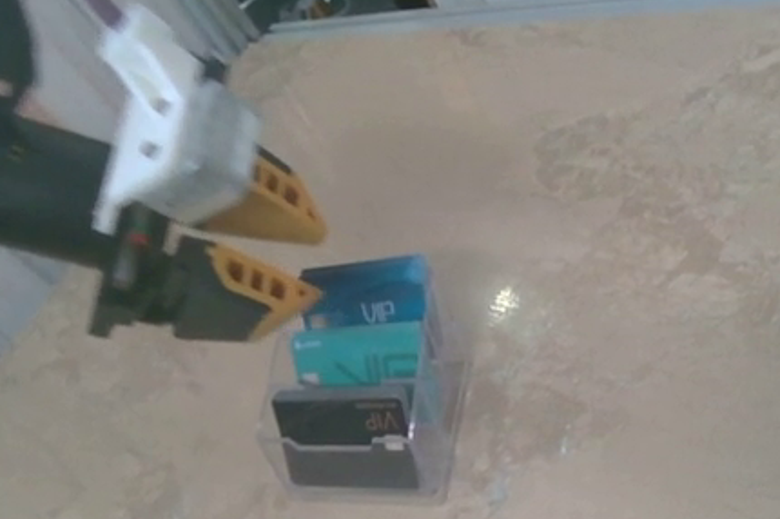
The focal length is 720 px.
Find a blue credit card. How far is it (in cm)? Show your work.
Position in the image: (380, 291)
Edges: (363, 262), (369, 323)
Size in pixels = √((369 − 363)² + (323 − 262)²) = 61 px
Actual size ≈ 3.6 cm
Depth = focal length × actual size / size in pixels = 720 × 3.6 / 61 = 42.5 cm
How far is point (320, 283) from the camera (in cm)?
42.8
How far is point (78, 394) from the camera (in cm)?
58.8
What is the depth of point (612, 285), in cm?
42.7
